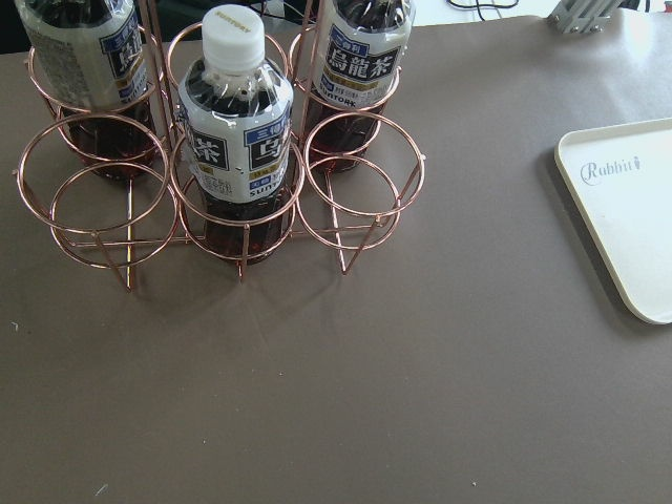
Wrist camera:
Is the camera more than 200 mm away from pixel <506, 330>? yes
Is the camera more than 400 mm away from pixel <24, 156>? no
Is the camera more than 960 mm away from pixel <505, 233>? no
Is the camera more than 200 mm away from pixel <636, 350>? yes
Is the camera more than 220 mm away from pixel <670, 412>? yes
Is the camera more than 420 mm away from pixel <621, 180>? yes
